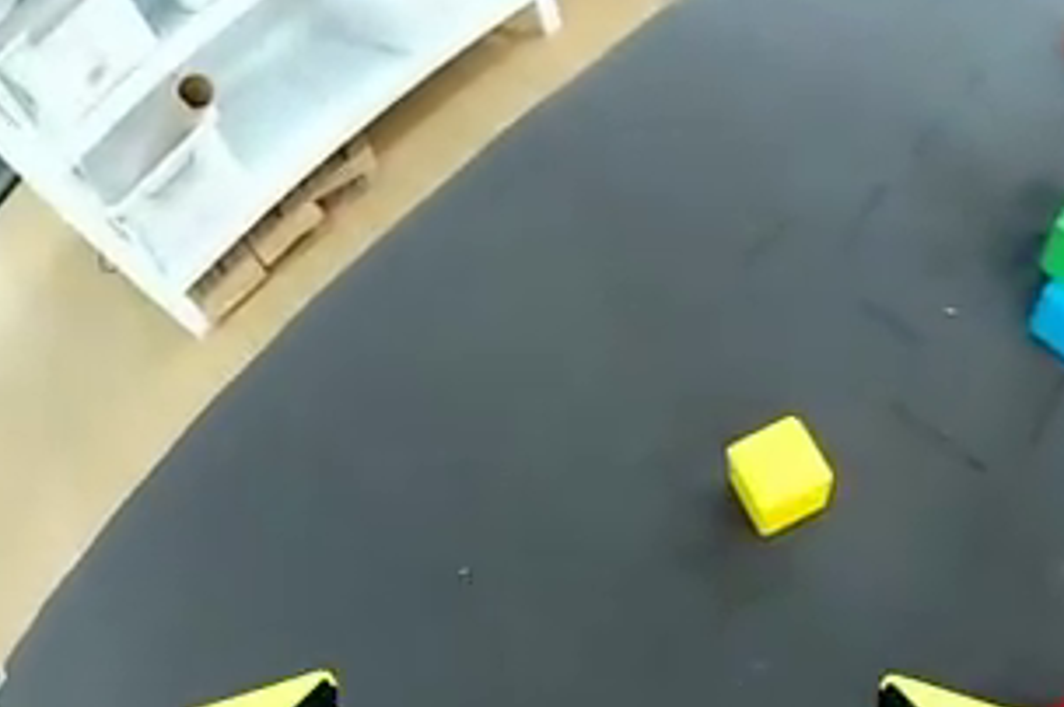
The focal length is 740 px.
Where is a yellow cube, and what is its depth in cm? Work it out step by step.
Pixel: (775, 470)
Endpoints: (757, 430), (800, 515)
Size in the image = √((800 - 757)² + (515 - 430)²) = 95 px
Physical size ≈ 3.7 cm
Distance = focal length × physical size / size in the image = 740 × 3.7 / 95 = 28.8 cm
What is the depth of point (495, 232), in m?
0.399
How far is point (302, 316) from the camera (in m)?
0.405
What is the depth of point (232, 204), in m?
1.393
